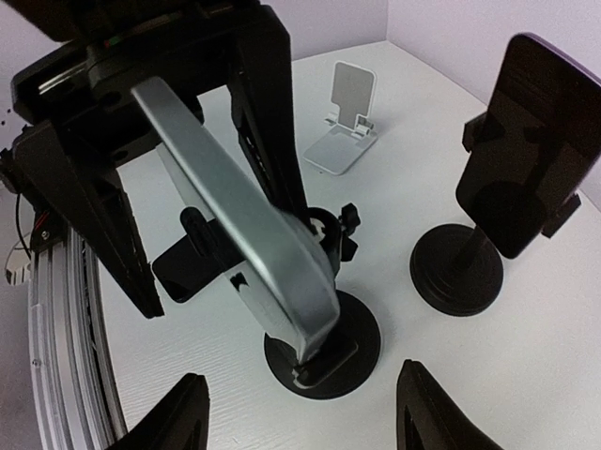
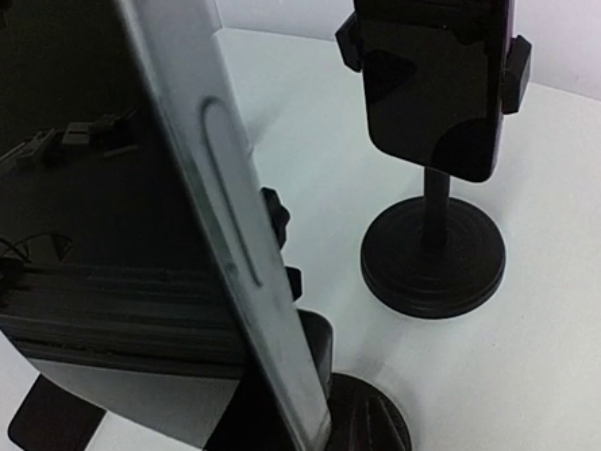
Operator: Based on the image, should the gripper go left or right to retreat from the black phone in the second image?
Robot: right
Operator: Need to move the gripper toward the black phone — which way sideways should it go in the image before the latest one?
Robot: right
